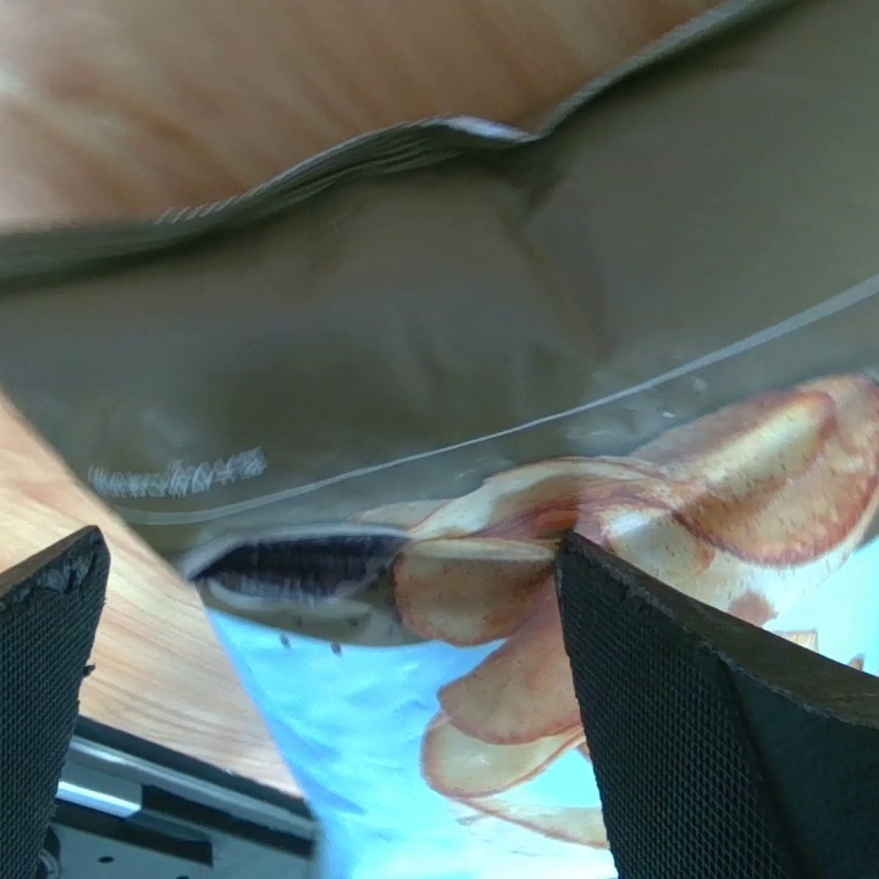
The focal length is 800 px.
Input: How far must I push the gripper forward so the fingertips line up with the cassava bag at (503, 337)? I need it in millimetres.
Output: 8
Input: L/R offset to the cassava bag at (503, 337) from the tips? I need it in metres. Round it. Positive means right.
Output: +0.03
